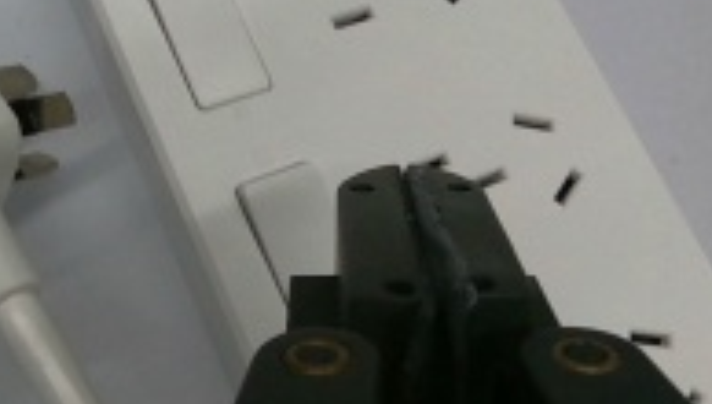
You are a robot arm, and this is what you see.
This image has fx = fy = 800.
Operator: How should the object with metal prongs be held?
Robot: By its body, not the prongs
Operator: For this photo, is the spot at pixel column 130, row 354 or the spot at pixel column 464, row 244 closer to the camera?
Robot: the spot at pixel column 464, row 244
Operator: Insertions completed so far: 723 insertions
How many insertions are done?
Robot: 723 insertions
Operator: depth from camera for the spot at pixel column 445, row 369
Measure in inches.
Robot: about 3.2 inches
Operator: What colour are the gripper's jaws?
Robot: The gripper's jaws are black.
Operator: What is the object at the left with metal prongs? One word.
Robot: Plug
